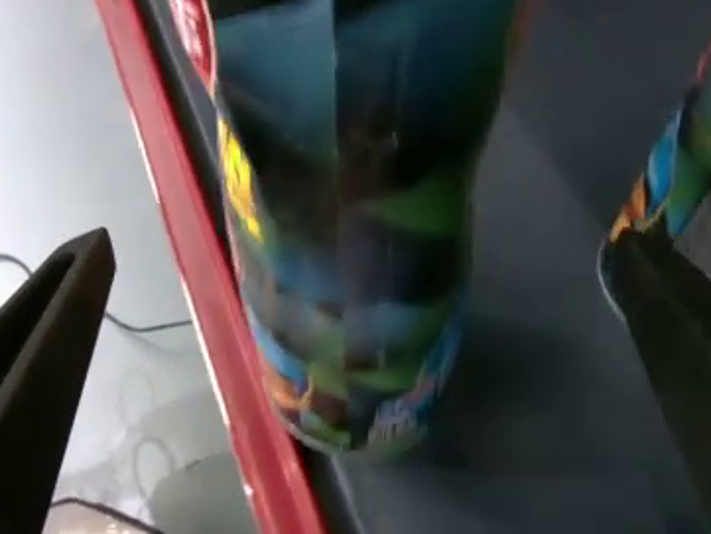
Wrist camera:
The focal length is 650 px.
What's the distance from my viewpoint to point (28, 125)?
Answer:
Maybe 1.51 meters.
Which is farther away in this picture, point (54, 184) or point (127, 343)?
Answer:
Point (54, 184) is more distant.
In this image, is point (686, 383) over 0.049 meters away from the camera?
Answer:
Yes.
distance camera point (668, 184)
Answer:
Depth: 0.20 meters.
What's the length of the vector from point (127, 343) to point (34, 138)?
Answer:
Approximately 0.61 meters.
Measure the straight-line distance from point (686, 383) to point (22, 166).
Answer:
The distance is about 1.59 meters.
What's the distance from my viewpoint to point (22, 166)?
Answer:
Approximately 1.45 meters.
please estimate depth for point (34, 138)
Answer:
Maybe 1.49 meters.
